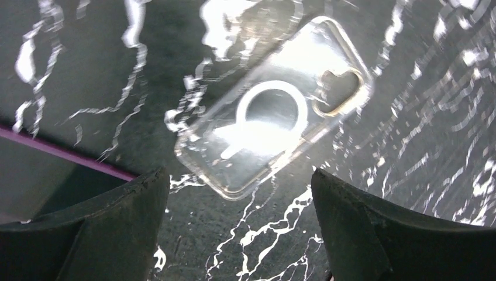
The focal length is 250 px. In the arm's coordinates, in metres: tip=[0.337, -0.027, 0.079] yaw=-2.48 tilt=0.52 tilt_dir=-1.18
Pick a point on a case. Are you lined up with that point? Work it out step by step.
Case: pixel (269, 119)
Spot straight below the gripper: (229, 137)
Error right in the picture ≈ 0.032 m
Error up in the picture ≈ 0.014 m
Picture right, in the arm's axes = (cos(yaw), sin(yaw)) = (cos(-2.48), sin(-2.48)) = (-0.789, -0.614)
Picture up, in the arm's axes = (-sin(yaw), cos(yaw)) = (0.614, -0.789)
Move = error right × picture right + error up × picture up = 0.032 × (-0.789, -0.614) + 0.014 × (0.614, -0.789) = (-0.017, -0.031) m
Target = tip + move = (0.337, -0.027) + (-0.017, -0.031) = (0.320, -0.058) m
Length of the move = √((-0.017)² + (-0.031)²) = 0.035 m
Lined up (within 0.02 m)? 0.035 ≥ 0.02, so no
